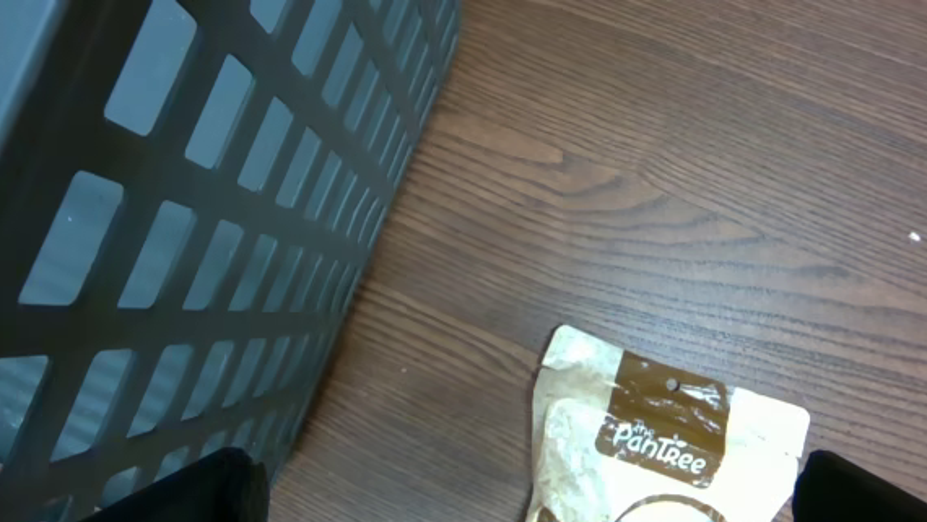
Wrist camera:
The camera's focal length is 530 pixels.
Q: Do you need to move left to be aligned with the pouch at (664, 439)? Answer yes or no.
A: no
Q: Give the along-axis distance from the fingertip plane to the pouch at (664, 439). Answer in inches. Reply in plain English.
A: Along where the gripper points, the separation between its tips and the pouch at (664, 439) is 6.4 inches.
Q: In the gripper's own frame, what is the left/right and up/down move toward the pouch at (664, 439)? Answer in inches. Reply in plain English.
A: To line the gripper up with the pouch at (664, 439) in its own frame, it should move 3.4 inches to the right and 5.3 inches down.
